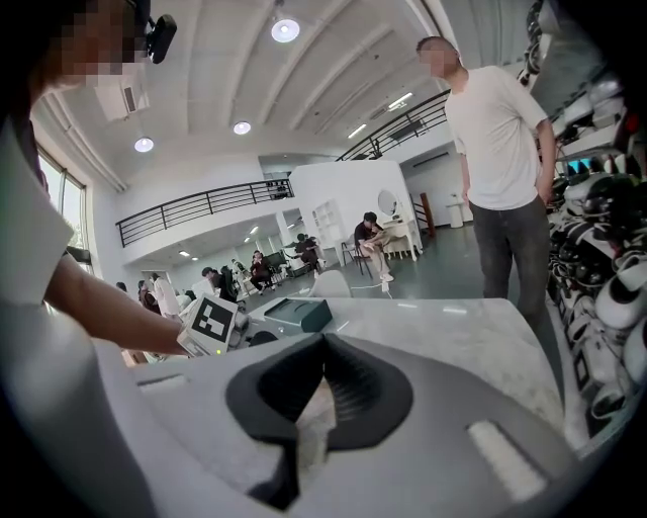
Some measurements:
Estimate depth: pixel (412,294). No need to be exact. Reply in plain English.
Pixel (412,294) appears at a camera distance of 1.8 m.
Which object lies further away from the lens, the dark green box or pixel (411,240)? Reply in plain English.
Of the dark green box and pixel (411,240), the one farther from the camera is pixel (411,240).
